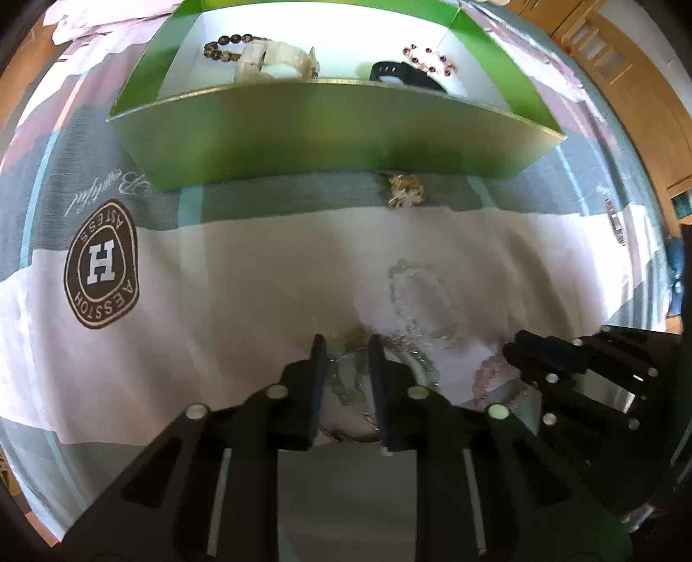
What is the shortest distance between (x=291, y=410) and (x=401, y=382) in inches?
1.51

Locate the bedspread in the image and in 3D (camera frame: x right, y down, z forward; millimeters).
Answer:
[241, 276], at (-54, 1, 132)

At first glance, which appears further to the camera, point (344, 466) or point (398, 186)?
point (398, 186)

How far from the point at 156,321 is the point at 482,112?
0.673 ft

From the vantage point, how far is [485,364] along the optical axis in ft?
0.497

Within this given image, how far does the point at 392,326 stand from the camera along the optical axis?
14.4 cm

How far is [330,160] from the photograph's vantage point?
5.58 inches

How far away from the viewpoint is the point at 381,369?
3.62 inches

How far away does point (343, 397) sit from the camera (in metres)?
0.130

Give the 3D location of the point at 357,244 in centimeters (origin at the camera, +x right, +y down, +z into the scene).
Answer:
(0.7, -1.7, 14.9)

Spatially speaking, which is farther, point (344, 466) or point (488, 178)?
point (488, 178)

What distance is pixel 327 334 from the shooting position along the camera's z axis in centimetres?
13.6

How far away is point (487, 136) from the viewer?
0.129 meters

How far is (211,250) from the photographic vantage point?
0.429 ft

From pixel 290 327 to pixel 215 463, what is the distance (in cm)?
8.6

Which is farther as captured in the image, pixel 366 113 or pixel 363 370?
pixel 363 370

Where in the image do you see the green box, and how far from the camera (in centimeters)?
(329,125), 11.1 centimeters

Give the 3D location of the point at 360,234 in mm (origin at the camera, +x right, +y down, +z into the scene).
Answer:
(8, -24, 150)

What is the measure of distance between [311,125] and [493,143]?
0.373ft
